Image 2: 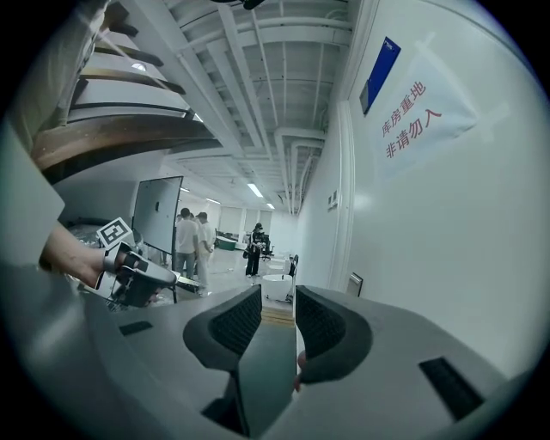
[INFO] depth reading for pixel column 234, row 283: 3.03 meters.
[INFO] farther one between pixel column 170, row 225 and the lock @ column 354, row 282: Pixel column 170, row 225.
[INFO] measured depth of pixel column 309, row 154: 1.46 meters.
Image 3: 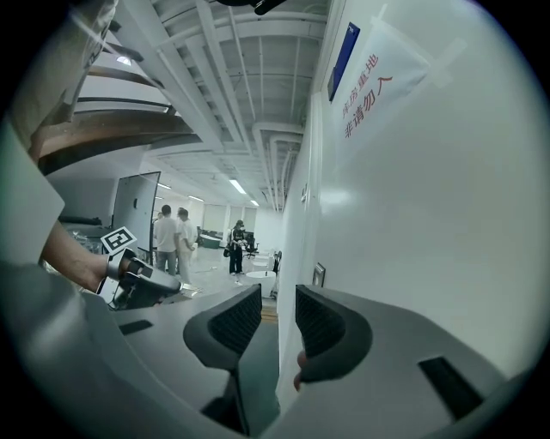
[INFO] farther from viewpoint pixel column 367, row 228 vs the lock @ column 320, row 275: The lock @ column 320, row 275.
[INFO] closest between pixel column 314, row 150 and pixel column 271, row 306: Pixel column 314, row 150.
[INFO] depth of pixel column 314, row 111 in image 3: 0.57 meters.
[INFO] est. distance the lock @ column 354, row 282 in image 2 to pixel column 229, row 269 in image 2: 4.25 meters.
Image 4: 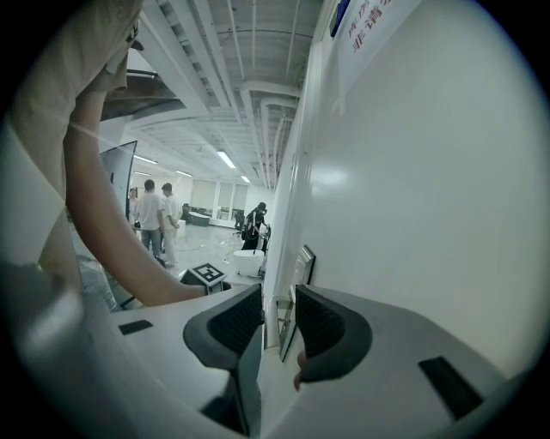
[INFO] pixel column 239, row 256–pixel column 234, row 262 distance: 0.22 meters.
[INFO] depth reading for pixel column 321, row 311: 0.07 meters.
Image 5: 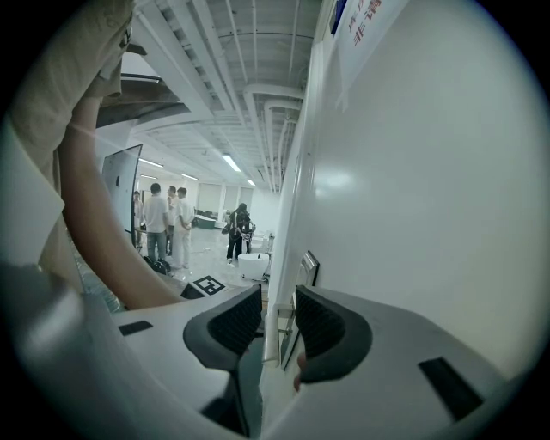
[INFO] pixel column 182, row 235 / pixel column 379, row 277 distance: 2.98 meters.
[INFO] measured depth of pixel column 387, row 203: 0.08 meters.
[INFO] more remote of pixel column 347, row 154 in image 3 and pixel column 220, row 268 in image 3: Pixel column 220, row 268 in image 3.
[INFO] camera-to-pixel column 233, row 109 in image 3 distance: 0.93 meters.
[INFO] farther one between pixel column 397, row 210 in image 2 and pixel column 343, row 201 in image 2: Pixel column 343, row 201 in image 2.
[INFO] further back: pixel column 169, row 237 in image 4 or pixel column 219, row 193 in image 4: Pixel column 219, row 193 in image 4.
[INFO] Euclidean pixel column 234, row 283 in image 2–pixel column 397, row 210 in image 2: 3.52 meters.
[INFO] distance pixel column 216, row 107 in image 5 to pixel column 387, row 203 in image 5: 2.04 meters.
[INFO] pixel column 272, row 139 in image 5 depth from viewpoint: 1.68 meters.
